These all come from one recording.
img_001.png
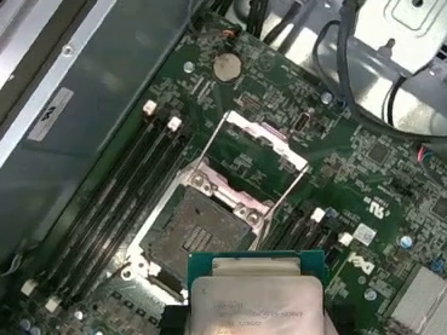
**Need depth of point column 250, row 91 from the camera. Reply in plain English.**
Roughly 0.341 metres.

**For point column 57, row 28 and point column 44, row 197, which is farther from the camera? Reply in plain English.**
point column 44, row 197

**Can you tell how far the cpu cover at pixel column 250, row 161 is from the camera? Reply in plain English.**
Roughly 0.340 metres from the viewpoint.

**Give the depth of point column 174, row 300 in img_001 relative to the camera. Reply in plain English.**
Approximately 0.336 metres.

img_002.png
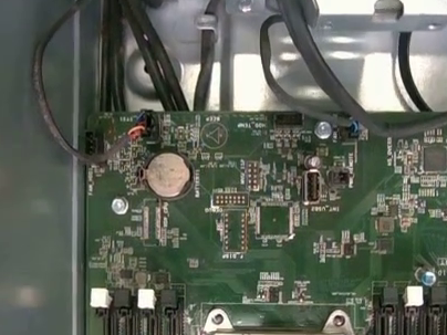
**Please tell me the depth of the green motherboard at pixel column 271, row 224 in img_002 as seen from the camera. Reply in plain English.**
Somewhere near 0.201 metres.

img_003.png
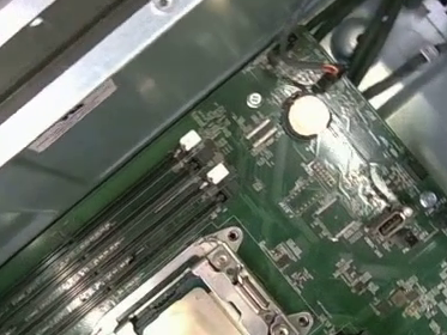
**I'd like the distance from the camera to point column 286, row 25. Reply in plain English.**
Around 0.241 metres.

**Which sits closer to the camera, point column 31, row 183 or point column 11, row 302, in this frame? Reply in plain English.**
Point column 31, row 183 is the nearer one.

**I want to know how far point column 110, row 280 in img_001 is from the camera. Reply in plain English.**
Close to 0.340 metres.

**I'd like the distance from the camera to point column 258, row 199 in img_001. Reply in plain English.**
The depth is 0.339 metres.

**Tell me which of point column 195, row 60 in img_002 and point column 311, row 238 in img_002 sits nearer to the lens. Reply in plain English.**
The closer one is point column 311, row 238 in img_002.

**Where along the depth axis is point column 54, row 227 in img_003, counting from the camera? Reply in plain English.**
0.233 metres from the camera.

